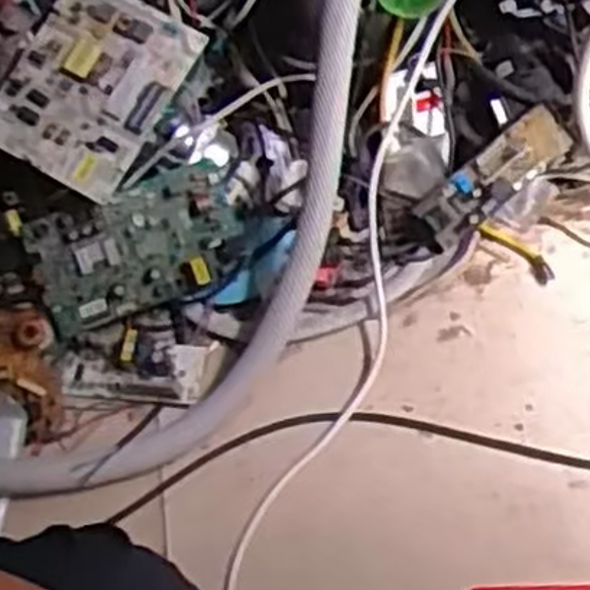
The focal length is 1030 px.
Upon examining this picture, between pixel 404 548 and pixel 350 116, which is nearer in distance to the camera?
pixel 404 548

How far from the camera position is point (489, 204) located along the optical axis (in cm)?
106.7

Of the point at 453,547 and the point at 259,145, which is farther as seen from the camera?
the point at 259,145

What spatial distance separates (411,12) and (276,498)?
50.3 cm

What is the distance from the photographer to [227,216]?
3.547 feet

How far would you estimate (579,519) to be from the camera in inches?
38.92

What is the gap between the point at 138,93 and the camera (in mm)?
1011

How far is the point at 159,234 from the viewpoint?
3.513ft

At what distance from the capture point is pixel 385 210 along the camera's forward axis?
1.119m

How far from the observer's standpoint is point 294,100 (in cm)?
115.8

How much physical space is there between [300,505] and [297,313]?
20.0 centimetres

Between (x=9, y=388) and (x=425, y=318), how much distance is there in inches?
17.16

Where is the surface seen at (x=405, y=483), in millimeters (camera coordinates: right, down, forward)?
(109, 185, 1019)

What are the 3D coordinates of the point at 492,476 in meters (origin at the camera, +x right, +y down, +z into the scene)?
(0.193, 0.177, 1.011)

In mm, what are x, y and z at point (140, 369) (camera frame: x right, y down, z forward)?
(-157, 76, 1062)

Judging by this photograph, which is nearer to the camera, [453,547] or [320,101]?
[453,547]

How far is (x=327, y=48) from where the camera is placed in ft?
3.447

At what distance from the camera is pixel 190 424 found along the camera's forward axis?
1.046 m

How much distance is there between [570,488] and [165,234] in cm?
47.7

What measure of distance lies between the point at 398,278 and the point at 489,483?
0.791ft

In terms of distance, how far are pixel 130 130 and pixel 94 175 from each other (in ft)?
0.186
